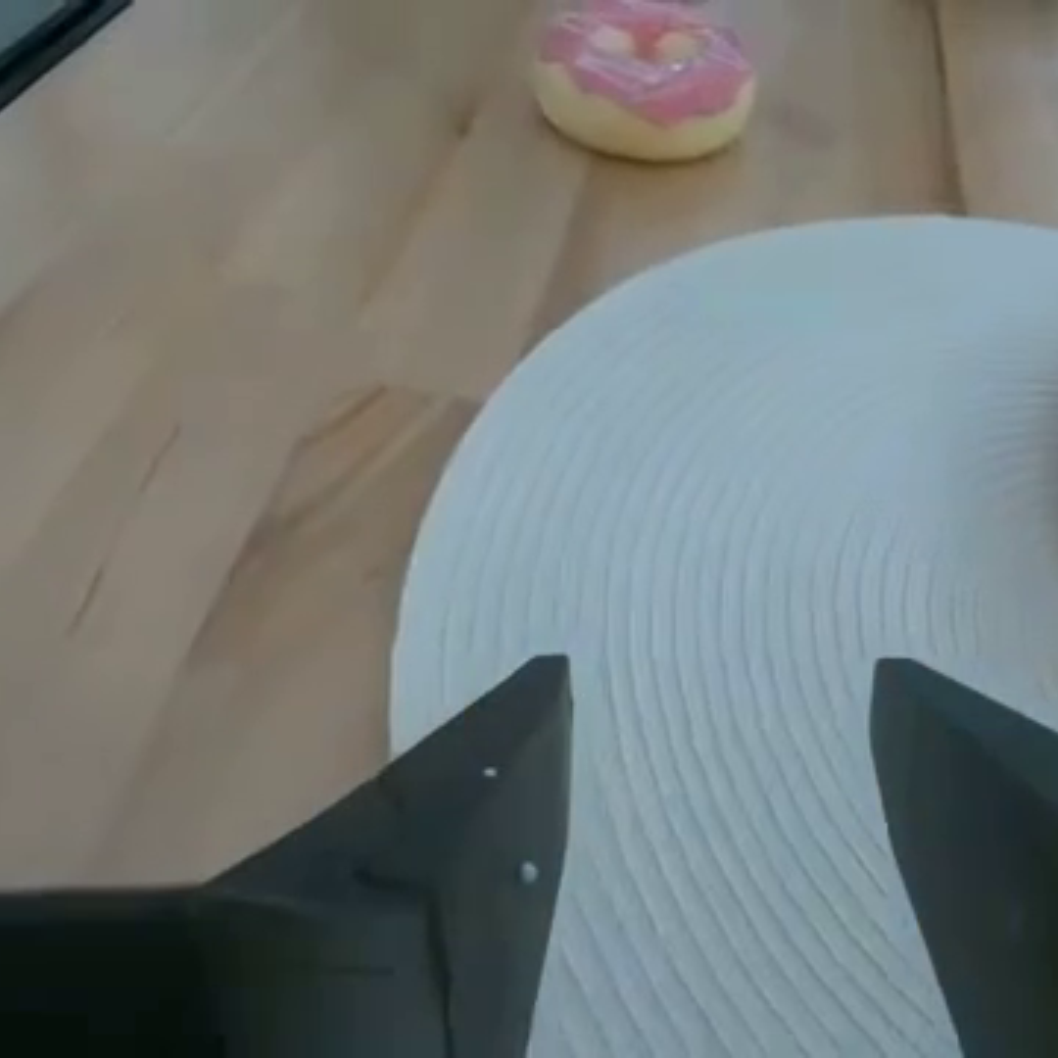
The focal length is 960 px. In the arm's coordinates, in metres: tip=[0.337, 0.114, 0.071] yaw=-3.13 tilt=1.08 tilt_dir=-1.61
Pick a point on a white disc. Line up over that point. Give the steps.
White disc: at (765, 498)
Where the gripper would land: (657, 939)
Offset right in the image ~ 0.027 m
Offset up in the image ~ 0.108 m
Image right, in the arm's axes = (cos(yaw), sin(yaw)) = (cos(-3.13), sin(-3.13)) = (-1.000, -0.012)
Image up, in the arm's axes = (-sin(yaw), cos(yaw)) = (0.012, -1.000)
Move = offset right * image right + offset up * image up = 0.027 * (-1.000, -0.012) + 0.108 * (0.012, -1.000) = (-0.026, -0.108) m
Target = tip + move = (0.337, 0.114) + (-0.026, -0.108) = (0.311, 0.006) m
Length of the move = sqrt((-0.026)**2 + (-0.108)**2) = 0.111 m
Lined up already (within 0.02 m)? 0.111 >= 0.02, so no
